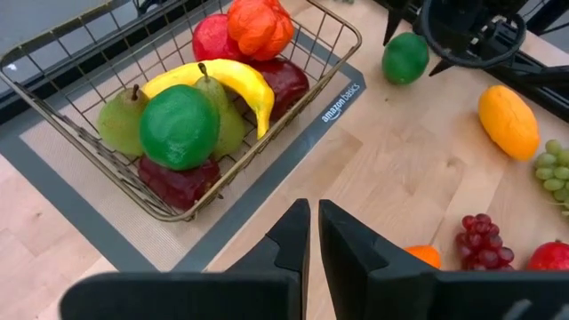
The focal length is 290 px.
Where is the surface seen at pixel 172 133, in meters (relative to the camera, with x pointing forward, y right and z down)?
(0.235, -0.094, -0.024)

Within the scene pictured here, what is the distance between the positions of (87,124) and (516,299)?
43.0 cm

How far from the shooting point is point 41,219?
0.303 meters

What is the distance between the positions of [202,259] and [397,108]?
1.139 ft

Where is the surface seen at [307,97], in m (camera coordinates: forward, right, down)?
(0.281, 0.020, -0.064)

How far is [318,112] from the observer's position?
16.35 inches

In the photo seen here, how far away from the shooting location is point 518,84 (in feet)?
1.600

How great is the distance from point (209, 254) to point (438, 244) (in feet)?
0.913

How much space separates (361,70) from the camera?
46.3 centimetres

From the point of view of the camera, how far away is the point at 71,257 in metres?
0.293

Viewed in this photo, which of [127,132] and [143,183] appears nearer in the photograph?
[127,132]

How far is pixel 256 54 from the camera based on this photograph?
34.2 centimetres

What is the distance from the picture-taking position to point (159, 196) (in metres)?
0.294

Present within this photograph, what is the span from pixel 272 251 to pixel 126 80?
0.412 metres

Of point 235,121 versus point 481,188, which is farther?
point 481,188

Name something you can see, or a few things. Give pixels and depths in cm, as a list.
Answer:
- banana (233, 82): 31.2 cm
- green fruit (179, 126): 23.7 cm

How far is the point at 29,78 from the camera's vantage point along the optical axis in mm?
348
